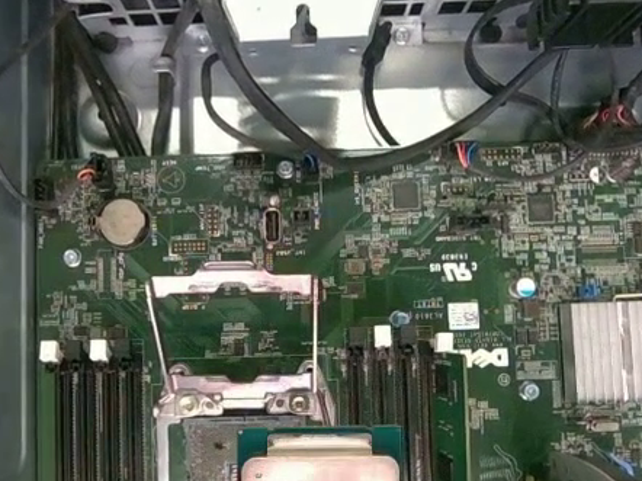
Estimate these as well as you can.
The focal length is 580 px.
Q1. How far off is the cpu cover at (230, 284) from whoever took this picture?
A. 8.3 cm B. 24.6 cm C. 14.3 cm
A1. B. 24.6 cm

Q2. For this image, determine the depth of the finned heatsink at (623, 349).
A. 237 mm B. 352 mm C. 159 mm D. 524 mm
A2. A. 237 mm

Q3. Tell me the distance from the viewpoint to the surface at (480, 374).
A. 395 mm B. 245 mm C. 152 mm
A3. B. 245 mm

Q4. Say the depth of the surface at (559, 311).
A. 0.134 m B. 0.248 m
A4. B. 0.248 m

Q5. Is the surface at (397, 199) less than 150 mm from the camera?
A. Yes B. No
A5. B. No

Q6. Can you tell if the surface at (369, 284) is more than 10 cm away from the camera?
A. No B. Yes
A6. B. Yes

